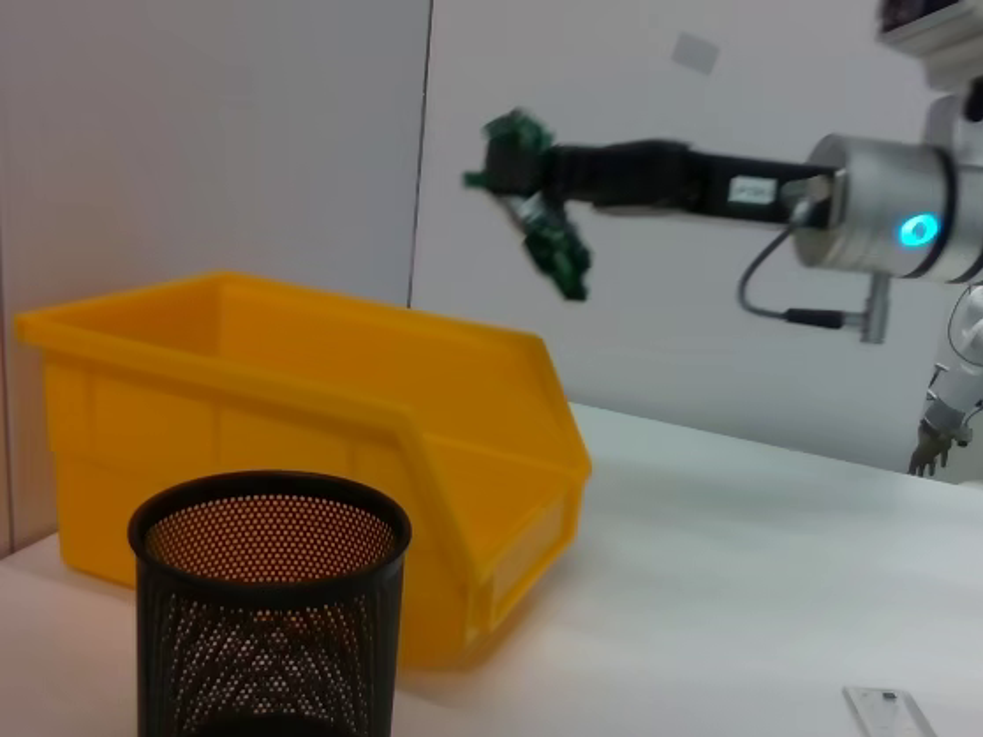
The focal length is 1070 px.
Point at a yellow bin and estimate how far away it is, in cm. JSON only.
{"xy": [319, 443], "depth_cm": 41.4}
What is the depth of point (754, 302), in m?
0.78
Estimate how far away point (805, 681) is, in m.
0.48
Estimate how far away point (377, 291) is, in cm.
80.6
